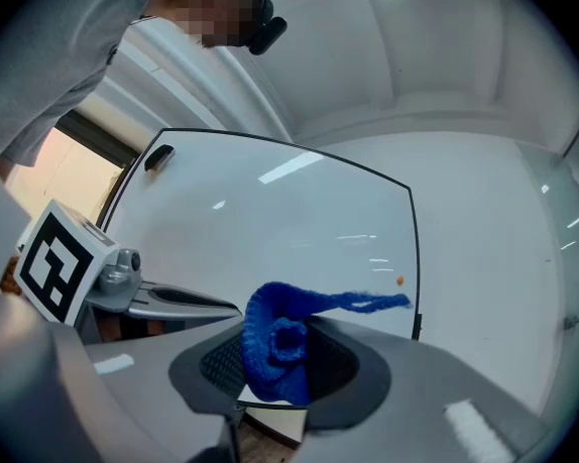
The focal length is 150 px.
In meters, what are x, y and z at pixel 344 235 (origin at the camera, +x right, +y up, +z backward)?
(0.184, -0.013, -0.496)

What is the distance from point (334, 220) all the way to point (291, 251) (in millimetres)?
188

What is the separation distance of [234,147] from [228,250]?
39.8 centimetres

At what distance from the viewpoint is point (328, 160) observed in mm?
597

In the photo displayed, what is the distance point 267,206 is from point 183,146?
1.441 ft

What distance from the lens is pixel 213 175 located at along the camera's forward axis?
1.543 ft

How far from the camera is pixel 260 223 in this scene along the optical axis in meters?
0.450

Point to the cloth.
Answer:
(275,356)

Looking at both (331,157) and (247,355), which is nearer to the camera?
(247,355)

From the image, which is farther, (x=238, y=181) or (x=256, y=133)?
(x=256, y=133)

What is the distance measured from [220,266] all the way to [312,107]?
7.194 ft

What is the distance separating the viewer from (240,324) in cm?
8.1

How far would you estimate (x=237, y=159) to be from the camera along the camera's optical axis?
0.509 m

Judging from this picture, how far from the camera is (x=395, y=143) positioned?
3.577 ft

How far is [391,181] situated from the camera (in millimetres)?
651

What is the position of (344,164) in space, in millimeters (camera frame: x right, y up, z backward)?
(236, 285, -610)

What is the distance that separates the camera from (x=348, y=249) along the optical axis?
1.584 ft
